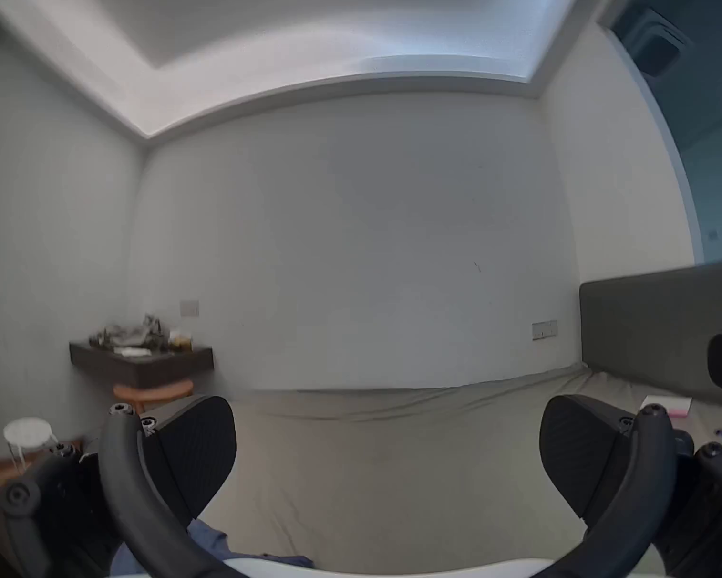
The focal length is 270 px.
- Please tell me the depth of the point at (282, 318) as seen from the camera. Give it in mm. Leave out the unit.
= 1541
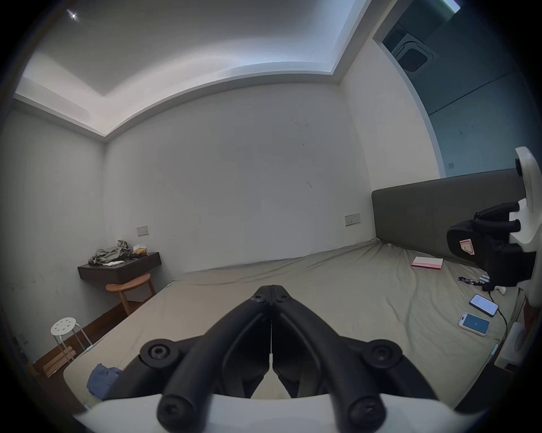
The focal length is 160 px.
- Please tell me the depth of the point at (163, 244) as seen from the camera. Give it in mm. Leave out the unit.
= 1414
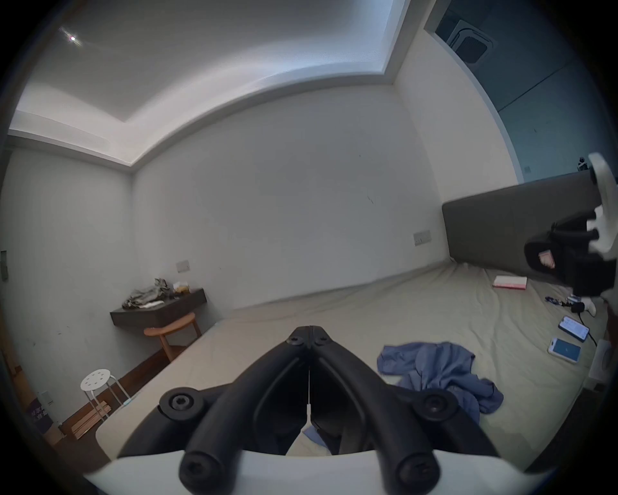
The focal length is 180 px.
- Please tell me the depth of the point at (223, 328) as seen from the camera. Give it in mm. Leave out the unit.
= 1100
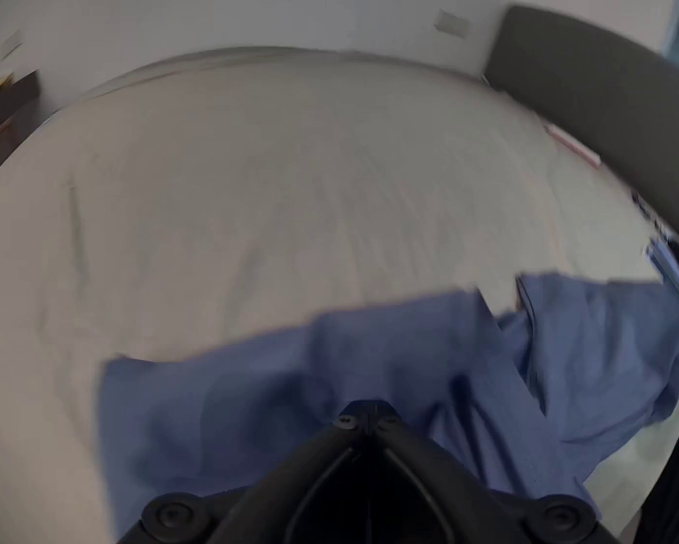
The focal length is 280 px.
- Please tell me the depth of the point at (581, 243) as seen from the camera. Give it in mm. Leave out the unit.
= 268
